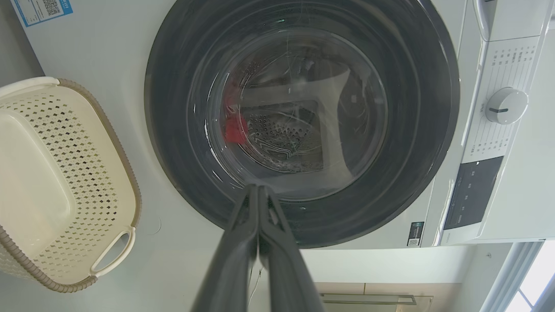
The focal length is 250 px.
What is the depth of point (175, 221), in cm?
52.3
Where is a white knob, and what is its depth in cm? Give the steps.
Pixel: (505, 105)
Endpoints: (500, 123), (512, 88)
Size in the image = sqrt((512 - 500)**2 + (123 - 88)**2) = 37 px
Real size ~ 5.0 cm
Depth = focal length * real size / size in the image = 250 * 5.0 / 37 = 33.8 cm
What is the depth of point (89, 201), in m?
0.460
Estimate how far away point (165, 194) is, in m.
0.490
